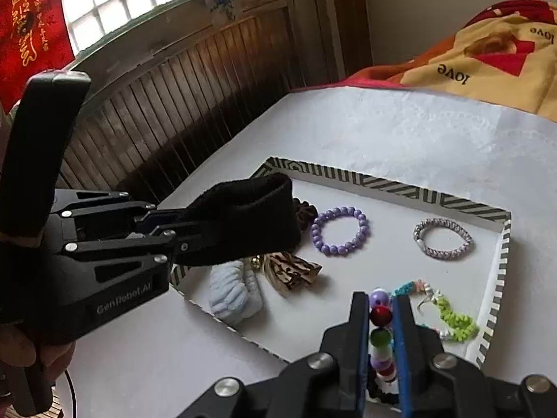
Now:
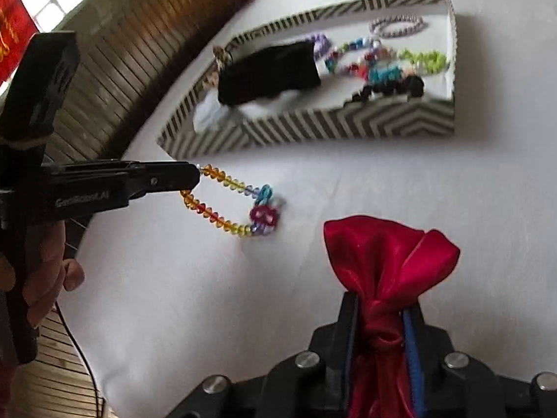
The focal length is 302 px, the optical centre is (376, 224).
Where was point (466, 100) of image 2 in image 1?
hidden
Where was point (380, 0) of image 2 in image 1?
[436, 195]
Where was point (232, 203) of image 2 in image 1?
hidden
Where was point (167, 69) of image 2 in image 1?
[198, 134]
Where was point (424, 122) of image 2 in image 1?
out of view
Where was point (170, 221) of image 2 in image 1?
[174, 373]
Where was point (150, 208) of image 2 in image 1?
[154, 337]
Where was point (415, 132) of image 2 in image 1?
out of view
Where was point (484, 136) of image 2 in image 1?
out of view
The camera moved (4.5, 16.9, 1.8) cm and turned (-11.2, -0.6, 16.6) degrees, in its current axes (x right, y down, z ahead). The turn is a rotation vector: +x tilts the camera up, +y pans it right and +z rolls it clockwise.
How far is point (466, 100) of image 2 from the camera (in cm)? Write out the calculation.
Match in image 1: hidden, so can't triangulate
Estimated depth ≈ 23.1 cm
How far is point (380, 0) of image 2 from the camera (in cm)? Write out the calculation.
Match in image 1: (436, 195)
Lens distortion: too large to triangulate
Estimated depth ≈ 30.5 cm
